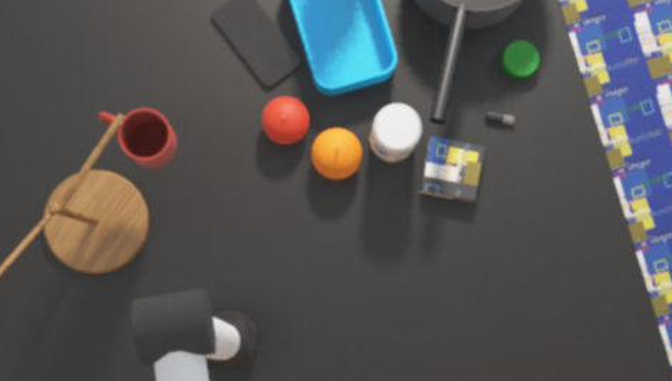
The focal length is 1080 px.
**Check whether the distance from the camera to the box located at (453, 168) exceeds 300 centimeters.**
No

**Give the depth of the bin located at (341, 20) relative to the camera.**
160 centimeters

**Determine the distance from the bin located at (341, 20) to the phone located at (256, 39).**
13 centimeters

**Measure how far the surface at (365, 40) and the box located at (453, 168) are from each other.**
23 centimeters

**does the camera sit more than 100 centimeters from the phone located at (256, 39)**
Yes

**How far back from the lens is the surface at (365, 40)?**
160 centimeters

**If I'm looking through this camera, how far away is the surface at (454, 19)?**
149 centimeters

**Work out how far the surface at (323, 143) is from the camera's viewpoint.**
153 centimeters

